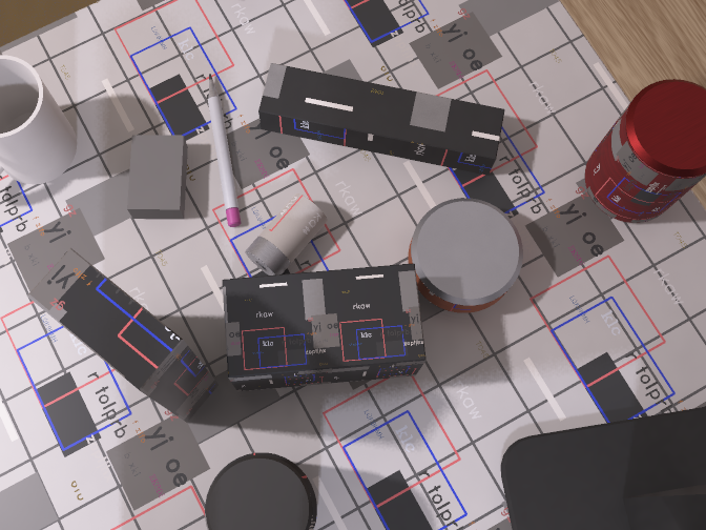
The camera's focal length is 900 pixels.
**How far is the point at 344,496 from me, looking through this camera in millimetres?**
668

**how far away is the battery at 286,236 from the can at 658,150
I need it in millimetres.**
272

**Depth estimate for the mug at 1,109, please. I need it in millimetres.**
710

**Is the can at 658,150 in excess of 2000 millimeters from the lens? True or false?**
false

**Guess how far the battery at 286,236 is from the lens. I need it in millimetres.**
685

